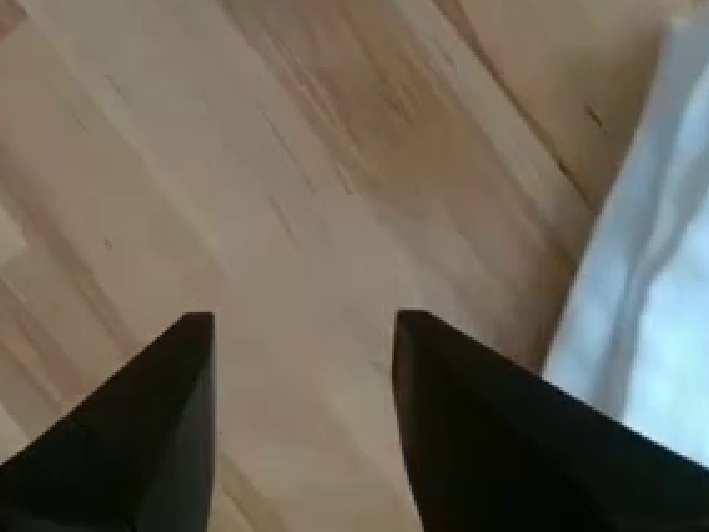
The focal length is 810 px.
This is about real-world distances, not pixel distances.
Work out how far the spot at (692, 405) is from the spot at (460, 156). Approx. 83 mm.
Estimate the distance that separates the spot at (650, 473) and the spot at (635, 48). Approx. 159 mm.
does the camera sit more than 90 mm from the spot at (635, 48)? Yep.
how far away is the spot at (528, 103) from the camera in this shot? Approx. 210 mm.
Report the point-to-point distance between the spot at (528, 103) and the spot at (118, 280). Approx. 123 mm.
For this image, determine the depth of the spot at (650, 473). Approx. 68 mm.
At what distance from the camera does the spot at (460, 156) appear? Approx. 215 mm.
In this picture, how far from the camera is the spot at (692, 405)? Approx. 213 mm.
